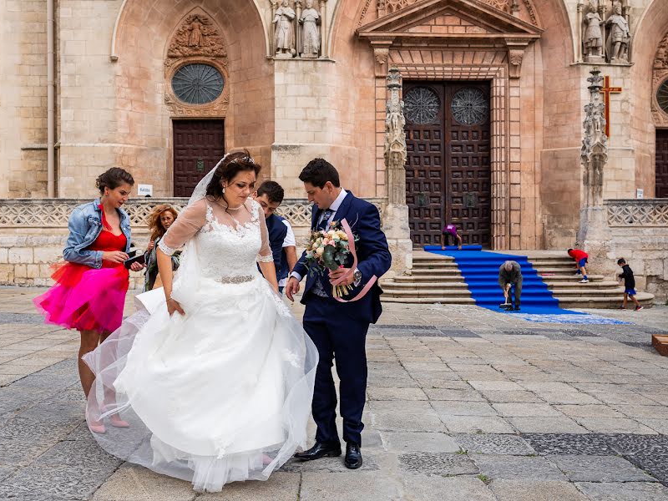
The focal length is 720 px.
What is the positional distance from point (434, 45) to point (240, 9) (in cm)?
600

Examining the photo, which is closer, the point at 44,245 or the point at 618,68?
the point at 44,245

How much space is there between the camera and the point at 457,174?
22.9 metres

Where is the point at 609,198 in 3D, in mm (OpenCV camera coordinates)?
(8114, -1534, 21222)

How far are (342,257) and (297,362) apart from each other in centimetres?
71

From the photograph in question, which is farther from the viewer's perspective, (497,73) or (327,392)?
(497,73)

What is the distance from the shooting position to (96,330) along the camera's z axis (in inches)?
215

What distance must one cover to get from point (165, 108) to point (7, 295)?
29.7 ft

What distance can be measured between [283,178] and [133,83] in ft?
18.5

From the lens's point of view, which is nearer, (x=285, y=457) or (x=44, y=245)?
(x=285, y=457)

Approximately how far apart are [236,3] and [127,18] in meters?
3.26

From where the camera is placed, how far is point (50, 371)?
7.35 meters

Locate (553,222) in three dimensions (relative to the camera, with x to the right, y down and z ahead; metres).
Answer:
(6.75, -0.86, 22.23)

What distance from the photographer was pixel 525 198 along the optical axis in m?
22.7

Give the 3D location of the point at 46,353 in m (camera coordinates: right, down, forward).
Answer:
(-3.33, 1.19, 8.39)

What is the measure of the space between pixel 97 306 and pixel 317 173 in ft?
6.73

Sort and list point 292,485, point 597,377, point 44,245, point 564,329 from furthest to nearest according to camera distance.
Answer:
point 44,245
point 564,329
point 597,377
point 292,485

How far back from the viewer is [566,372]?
25.6 feet

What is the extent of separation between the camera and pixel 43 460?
454 cm

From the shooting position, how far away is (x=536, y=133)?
22.7 metres

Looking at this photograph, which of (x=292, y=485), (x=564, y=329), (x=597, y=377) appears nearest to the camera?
(x=292, y=485)

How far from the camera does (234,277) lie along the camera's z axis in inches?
178

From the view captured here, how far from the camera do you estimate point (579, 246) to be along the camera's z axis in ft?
59.9
